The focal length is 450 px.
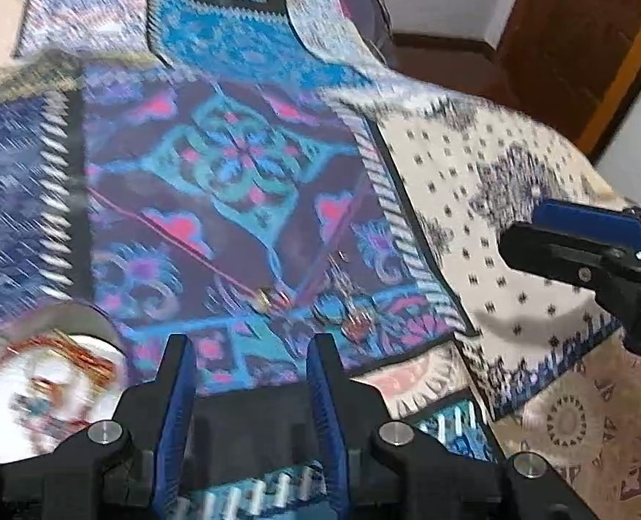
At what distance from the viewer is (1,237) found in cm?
18.6

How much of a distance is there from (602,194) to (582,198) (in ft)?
0.164

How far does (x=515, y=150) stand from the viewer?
1.093 ft

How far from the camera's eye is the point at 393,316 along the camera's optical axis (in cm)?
23.8

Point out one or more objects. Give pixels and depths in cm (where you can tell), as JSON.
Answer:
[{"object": "red cord necklace", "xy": [176, 241]}, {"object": "small pendant", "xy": [265, 303], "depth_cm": 21.7}, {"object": "patchwork bedspread", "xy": [239, 160], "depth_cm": 25.2}]

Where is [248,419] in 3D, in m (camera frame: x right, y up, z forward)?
(-0.028, -0.067, 0.176)

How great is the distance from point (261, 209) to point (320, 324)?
7.2 cm

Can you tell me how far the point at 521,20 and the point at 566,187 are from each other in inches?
76.17

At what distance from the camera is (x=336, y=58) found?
0.584m

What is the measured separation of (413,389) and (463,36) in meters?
2.224

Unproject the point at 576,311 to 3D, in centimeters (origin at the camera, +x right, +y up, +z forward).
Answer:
(15.4, -3.2, 23.6)

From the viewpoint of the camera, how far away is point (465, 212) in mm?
306

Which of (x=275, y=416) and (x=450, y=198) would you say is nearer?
(x=275, y=416)

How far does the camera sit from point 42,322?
149mm

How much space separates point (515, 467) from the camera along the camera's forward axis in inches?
2.85

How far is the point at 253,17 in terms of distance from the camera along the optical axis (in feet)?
1.912

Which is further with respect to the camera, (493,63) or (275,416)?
(493,63)

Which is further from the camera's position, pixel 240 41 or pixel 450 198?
pixel 240 41
